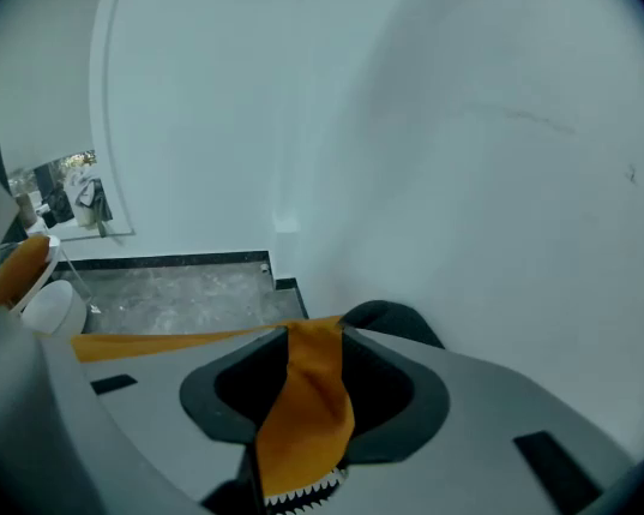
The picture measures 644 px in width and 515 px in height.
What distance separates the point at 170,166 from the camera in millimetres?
672

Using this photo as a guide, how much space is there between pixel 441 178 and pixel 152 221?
130.7 centimetres

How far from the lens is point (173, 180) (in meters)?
0.72

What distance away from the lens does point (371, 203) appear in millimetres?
324

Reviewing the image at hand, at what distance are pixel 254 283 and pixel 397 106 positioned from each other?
108.5cm

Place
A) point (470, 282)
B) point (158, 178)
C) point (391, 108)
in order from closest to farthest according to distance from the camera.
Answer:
point (470, 282) → point (391, 108) → point (158, 178)

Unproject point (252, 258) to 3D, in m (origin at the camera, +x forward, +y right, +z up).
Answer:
(1.194, -0.478, -0.013)

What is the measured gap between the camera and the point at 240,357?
71mm

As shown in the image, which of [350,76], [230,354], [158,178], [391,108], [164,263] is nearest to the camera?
[230,354]

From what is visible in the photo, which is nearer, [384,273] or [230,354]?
[230,354]

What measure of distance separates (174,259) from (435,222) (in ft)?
4.58

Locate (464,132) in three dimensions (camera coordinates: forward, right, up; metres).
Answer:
(0.145, 0.162, 0.134)

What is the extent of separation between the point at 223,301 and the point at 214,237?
0.41 m

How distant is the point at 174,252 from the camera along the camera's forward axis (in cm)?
98.6

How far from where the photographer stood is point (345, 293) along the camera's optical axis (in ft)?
1.52

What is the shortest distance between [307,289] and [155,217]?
97.8cm

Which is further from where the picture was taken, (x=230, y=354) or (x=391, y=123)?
(x=391, y=123)

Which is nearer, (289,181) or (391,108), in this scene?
(391,108)

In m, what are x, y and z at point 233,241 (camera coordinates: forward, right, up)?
(1.090, -0.574, 0.095)

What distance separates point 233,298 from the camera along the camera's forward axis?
37.90 inches

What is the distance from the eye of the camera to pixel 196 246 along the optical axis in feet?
3.35

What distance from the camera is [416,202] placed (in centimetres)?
23.0

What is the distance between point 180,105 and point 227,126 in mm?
248
